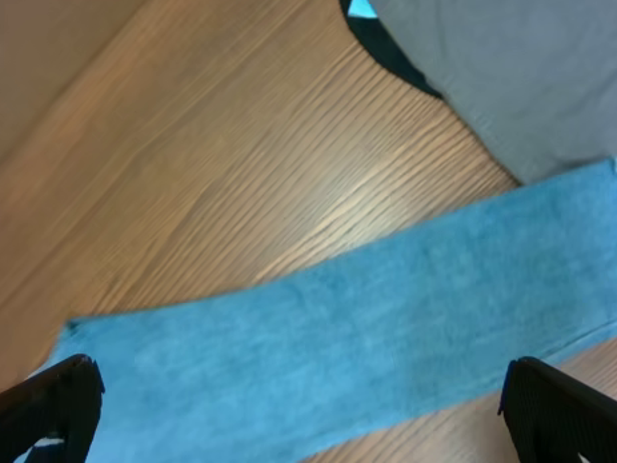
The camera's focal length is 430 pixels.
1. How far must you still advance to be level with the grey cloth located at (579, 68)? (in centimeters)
34.5cm.
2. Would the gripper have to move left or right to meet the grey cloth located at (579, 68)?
Right.
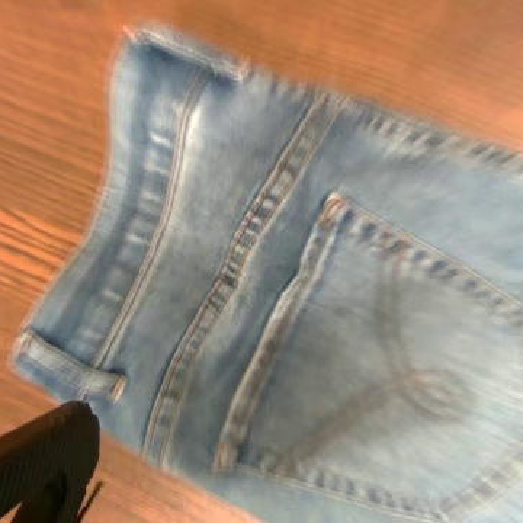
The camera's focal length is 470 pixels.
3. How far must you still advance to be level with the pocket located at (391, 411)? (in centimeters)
11.4cm.
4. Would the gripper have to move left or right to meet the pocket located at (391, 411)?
Right.
